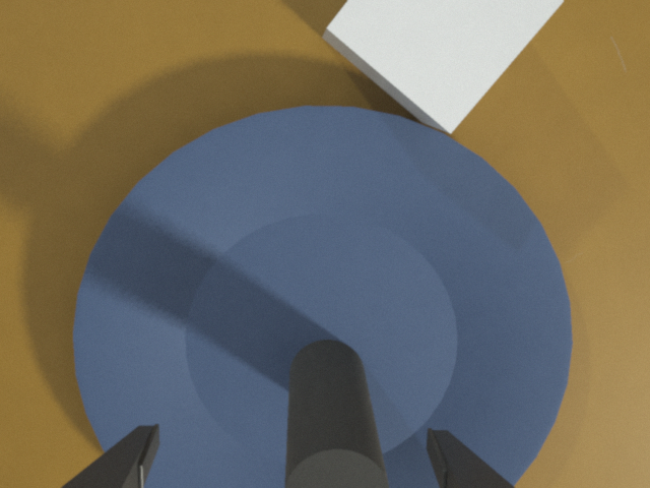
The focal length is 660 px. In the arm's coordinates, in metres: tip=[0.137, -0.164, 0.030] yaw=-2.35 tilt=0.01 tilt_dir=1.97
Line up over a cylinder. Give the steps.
Cylinder: at (331, 421)
Where the gripper would land: (296, 283)
Error right in the image ≈ 0.013 m
Error up in the image ≈ -0.026 m
Image right, in the arm's axes = (cos(yaw), sin(yaw)) = (cos(-2.35), sin(-2.35)) = (-0.703, -0.711)
Image up, in the arm's axes = (-sin(yaw), cos(yaw)) = (0.711, -0.703)
Move = error right · image right + error up · image up = 0.013 · (-0.703, -0.711) + (-0.026) · (0.711, -0.703) = (-0.028, 0.009) m
Target = tip + move = (0.137, -0.164) + (-0.028, 0.009) = (0.109, -0.155) m
Distance to move = √((-0.028)² + 0.009²) = 0.029 m
Lined up already (within 0.02 m)? 0.029 ≥ 0.02, so no
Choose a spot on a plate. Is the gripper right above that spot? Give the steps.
Plate: at (312, 267)
Where the gripper would land: (296, 283)
Error right in the image ≈ 0.007 m
Error up in the image ≈ 0.007 m
Image right, in the arm's axes = (cos(yaw), sin(yaw)) = (cos(-2.35), sin(-2.35)) = (-0.703, -0.711)
Image up, in the arm's axes = (-sin(yaw), cos(yaw)) = (0.711, -0.703)
Move = error right · image right + error up · image up = 0.007 · (-0.703, -0.711) + 0.007 · (0.711, -0.703) = (0.000, -0.010) m
Target = tip + move = (0.137, -0.164) + (0.000, -0.010) = (0.137, -0.174) m
Distance to move = √(0.000² + (-0.010)²) = 0.010 m
Lined up (within 0.02 m)? 0.010 < 0.02, so yes
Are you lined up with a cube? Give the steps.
Cube: at (436, 49)
Where the gripper would land: (296, 283)
Error right in the image ≈ 0.044 m
Error up in the image ≈ 0.095 m
Image right, in the arm's axes = (cos(yaw), sin(yaw)) = (cos(-2.35), sin(-2.35)) = (-0.703, -0.711)
Image up, in the arm's axes = (-sin(yaw), cos(yaw)) = (0.711, -0.703)
Move = error right · image right + error up · image up = 0.044 · (-0.703, -0.711) + 0.095 · (0.711, -0.703) = (0.037, -0.098) m
Target = tip + move = (0.137, -0.164) + (0.037, -0.098) = (0.174, -0.262) m
Distance to move = √(0.037² + (-0.098)²) = 0.105 m
Lined up (within 0.02 m)? 0.105 ≥ 0.02, so no
